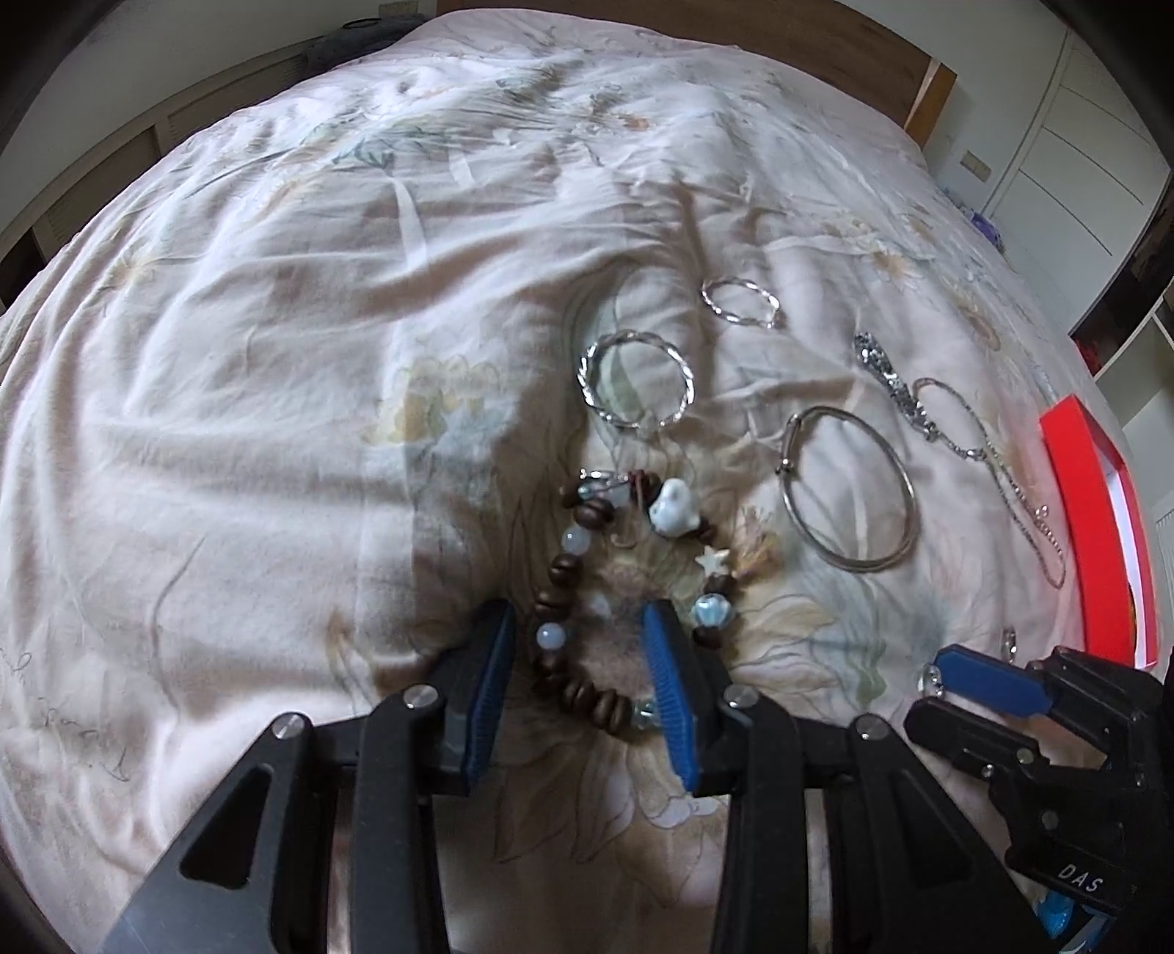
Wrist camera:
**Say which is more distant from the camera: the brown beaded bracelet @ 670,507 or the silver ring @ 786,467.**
The silver ring, I'd say.

